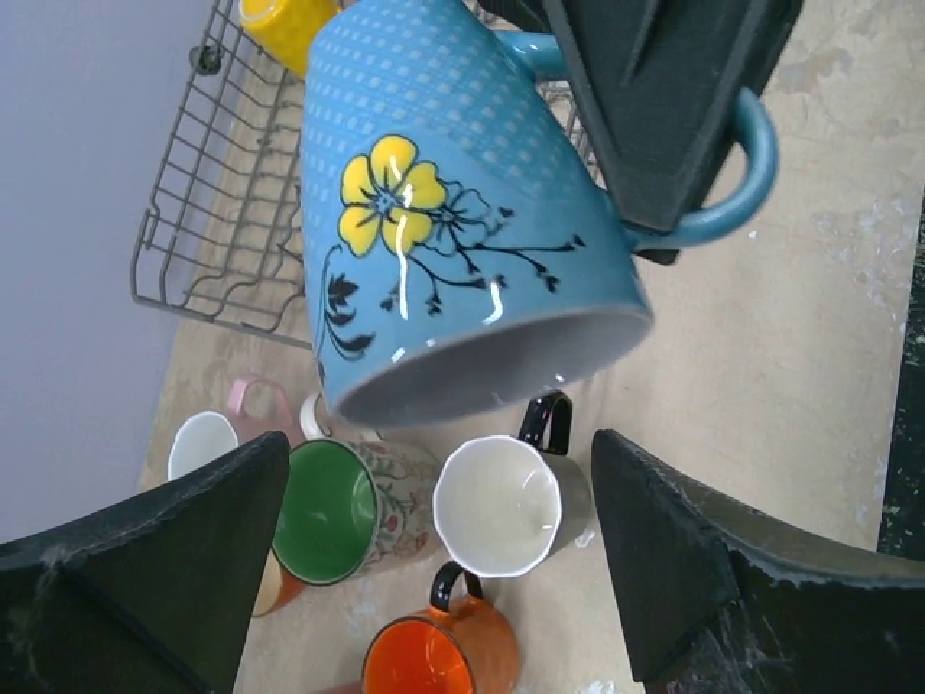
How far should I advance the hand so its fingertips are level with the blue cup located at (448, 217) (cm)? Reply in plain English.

The approach depth from the fingertips to the blue cup located at (448, 217) is about 1.0 centimeters.

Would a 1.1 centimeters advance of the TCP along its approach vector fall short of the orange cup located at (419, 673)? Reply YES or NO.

YES.

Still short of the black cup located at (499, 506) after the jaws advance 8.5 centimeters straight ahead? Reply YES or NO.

YES.

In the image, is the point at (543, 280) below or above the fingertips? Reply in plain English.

The point at (543, 280) appears above the fingertips in the image.

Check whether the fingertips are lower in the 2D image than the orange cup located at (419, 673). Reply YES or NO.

NO.

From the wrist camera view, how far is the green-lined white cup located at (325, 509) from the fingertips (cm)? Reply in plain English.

The separation between the fingertips and the green-lined white cup located at (325, 509) measures 35.2 centimeters.

